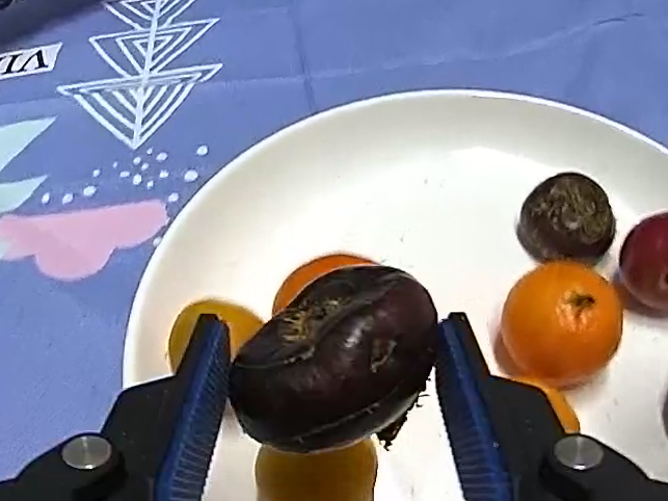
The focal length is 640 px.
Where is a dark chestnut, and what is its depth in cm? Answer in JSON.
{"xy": [329, 374], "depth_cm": 10.4}
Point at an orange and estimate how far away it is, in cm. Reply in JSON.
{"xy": [560, 318], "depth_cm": 19.9}
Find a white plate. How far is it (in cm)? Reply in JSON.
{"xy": [417, 182], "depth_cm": 29.1}
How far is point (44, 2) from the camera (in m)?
0.427
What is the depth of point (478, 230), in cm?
27.3
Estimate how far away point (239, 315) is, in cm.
20.6
